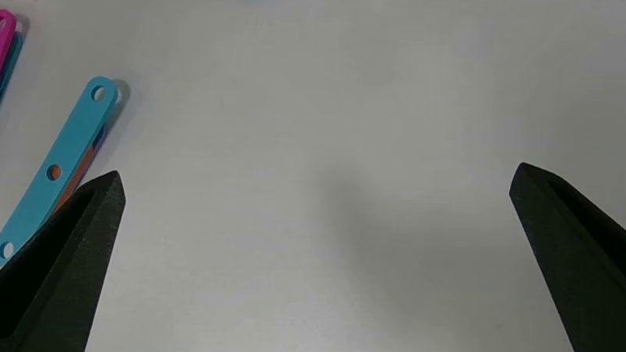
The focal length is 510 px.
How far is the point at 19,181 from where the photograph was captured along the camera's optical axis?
28.6 cm

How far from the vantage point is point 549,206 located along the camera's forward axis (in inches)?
4.23

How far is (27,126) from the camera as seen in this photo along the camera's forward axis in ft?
0.961

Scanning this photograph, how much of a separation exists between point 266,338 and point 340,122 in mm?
111

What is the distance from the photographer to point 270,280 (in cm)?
24.2

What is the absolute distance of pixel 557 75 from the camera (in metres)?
0.240

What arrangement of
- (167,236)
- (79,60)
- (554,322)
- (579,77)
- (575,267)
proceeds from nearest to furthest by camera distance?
(575,267) → (554,322) → (579,77) → (167,236) → (79,60)

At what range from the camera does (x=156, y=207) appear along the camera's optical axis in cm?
26.4

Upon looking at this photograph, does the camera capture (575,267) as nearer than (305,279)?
Yes

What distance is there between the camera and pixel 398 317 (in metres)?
0.227

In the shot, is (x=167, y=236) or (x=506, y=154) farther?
(x=167, y=236)

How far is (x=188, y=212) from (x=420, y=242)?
0.117 metres

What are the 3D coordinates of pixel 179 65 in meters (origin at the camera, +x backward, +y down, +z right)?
(-0.280, -0.061, -0.074)

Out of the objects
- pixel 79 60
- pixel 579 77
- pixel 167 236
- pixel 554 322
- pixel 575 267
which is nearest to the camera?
pixel 575 267

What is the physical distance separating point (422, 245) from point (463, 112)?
65 millimetres

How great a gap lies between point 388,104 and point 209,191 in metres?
0.100

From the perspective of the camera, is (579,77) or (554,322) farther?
(579,77)

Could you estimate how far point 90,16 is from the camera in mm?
300

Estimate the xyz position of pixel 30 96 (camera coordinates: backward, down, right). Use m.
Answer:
(-0.297, -0.048, -0.171)

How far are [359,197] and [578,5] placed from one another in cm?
13.3

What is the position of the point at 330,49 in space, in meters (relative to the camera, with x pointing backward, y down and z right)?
(-0.264, -0.064, 0.008)

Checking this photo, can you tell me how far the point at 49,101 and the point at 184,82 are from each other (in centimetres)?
8.8

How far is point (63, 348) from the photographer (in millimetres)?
83
